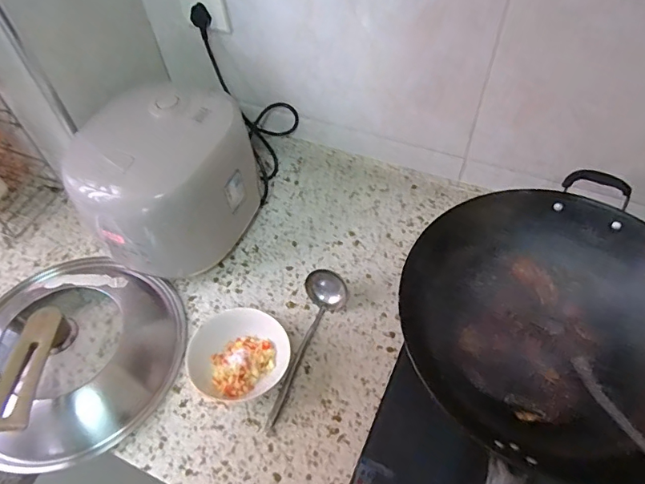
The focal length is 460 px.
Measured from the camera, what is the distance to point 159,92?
2.282 feet

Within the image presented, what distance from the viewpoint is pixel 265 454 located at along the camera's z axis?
1.947 ft

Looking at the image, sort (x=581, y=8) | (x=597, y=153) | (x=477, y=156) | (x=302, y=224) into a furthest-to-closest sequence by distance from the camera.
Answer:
(x=302, y=224) → (x=477, y=156) → (x=597, y=153) → (x=581, y=8)

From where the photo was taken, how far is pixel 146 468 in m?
0.586

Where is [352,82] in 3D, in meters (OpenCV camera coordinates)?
(0.049, -0.257, 0.749)

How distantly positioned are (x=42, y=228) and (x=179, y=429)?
467 mm

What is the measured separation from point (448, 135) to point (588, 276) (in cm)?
30.1

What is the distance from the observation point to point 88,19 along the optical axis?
0.742 metres

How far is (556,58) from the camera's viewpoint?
1.909 ft

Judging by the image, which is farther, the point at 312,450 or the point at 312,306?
the point at 312,306

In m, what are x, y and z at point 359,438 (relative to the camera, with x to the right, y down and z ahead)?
(0.048, 0.254, 0.598)

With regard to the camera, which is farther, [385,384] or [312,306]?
[312,306]

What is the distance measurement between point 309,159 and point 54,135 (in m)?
0.451

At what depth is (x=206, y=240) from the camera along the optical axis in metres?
0.715

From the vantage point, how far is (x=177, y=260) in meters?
0.715

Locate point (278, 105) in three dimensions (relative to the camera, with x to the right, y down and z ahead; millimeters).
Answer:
(-81, -250, 849)

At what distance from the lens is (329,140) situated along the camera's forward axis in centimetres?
86.5

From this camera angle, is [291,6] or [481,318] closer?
[481,318]

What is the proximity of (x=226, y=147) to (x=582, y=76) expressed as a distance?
0.481 meters

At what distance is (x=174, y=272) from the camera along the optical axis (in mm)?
727

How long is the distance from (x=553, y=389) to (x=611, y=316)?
4.67 inches

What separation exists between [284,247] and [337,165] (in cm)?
19.7

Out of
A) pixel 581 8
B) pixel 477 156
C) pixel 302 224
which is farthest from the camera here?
pixel 302 224
